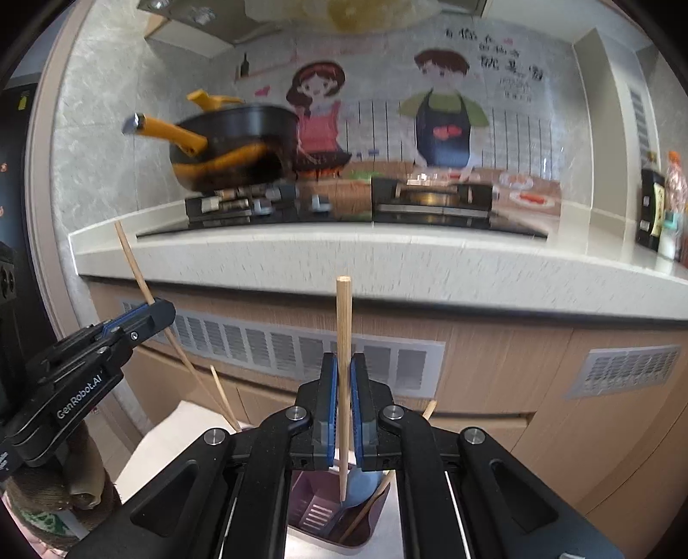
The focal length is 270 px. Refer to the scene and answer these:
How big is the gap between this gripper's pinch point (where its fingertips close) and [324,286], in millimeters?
115

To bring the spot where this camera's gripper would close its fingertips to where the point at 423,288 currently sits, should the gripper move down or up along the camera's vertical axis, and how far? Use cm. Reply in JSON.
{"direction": "up", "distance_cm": 3.8}

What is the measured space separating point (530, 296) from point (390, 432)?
188 millimetres

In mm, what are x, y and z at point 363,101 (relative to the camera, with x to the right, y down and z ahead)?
(58, -555, 632)

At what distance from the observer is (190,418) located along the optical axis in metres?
0.399

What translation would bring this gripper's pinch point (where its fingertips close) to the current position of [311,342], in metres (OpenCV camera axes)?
(-0.038, 0.022, 0.164)

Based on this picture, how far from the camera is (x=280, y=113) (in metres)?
0.434

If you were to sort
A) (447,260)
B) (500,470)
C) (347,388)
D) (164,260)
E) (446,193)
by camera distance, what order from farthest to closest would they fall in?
(446,193) > (164,260) > (447,260) > (347,388) > (500,470)

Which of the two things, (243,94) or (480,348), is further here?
(243,94)

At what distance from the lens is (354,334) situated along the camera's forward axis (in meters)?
0.275

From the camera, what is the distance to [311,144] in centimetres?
72.3

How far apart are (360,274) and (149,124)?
346 mm

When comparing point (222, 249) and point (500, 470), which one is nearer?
point (500, 470)

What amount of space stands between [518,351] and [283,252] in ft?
0.852

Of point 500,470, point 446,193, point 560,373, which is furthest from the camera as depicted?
point 446,193

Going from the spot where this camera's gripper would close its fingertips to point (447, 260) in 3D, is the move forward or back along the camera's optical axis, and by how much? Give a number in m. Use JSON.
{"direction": "forward", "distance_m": 0.068}

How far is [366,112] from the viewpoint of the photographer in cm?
64.5

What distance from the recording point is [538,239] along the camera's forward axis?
214 millimetres

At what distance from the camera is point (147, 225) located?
1.971ft

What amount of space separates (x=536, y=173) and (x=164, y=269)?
910mm

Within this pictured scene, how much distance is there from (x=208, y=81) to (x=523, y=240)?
1.126 m

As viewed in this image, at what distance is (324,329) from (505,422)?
0.272 meters

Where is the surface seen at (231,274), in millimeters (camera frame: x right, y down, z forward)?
(-116, -17, 258)

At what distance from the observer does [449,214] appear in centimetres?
39.1

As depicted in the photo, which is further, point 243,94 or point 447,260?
point 243,94

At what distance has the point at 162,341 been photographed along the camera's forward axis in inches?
15.30

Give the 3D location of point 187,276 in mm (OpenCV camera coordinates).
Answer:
(-186, -17, 278)
